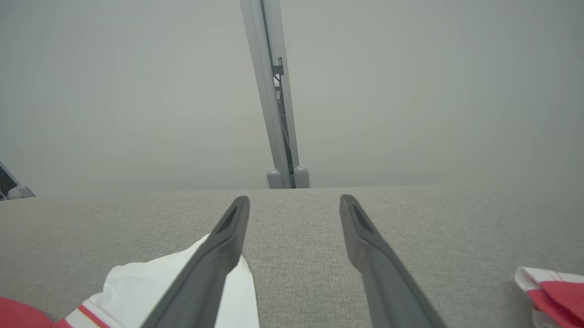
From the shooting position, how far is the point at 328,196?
0.285m

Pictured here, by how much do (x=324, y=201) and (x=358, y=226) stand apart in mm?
190

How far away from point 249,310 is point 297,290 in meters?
0.039

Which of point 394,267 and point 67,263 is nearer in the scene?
point 394,267

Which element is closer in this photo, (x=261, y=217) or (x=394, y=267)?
(x=394, y=267)

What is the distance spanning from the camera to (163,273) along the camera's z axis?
19.9 cm

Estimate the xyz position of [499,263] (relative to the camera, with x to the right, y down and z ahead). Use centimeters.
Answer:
(16.7, 6.6, 17.1)

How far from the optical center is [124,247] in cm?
24.7

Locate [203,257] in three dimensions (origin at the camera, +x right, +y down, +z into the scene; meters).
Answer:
(-0.028, 0.025, 0.072)

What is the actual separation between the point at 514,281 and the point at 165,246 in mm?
310

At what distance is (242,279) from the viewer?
186mm

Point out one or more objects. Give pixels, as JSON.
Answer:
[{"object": "metal post", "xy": [274, 115]}]

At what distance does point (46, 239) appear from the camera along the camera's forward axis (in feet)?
0.947

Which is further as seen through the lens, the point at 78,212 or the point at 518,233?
the point at 78,212

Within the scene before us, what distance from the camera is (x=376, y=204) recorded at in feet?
0.847

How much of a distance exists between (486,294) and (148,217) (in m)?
0.358

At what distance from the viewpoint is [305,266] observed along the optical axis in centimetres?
19.5

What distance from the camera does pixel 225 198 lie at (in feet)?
1.030
